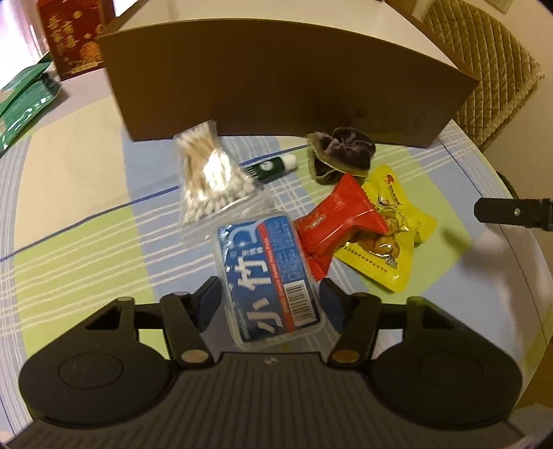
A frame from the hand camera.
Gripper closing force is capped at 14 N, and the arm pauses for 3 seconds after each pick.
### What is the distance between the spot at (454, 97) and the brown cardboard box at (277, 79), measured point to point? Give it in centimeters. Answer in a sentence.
A string stretched from the spot at (454, 97) to the brown cardboard box at (277, 79) would measure 18.1 cm.

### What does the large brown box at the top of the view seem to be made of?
It seems to be made of cardboard.

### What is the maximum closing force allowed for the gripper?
The gripper's closing force is capped at 14 N.

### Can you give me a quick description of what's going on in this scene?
A dark two-fingered gripper reaches over a table covered with a striped cloth, with a blue and white packet between its fingers. Several small wrapped items in clear, brown, red and yellow packaging lie just beyond it. A large open brown box stands behind them, and part of a woven chair shows at the upper right.

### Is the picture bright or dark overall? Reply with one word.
Bright

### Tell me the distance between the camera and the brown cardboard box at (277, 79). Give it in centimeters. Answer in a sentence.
The z-distance from the camera to the brown cardboard box at (277, 79) is 18.0 cm.

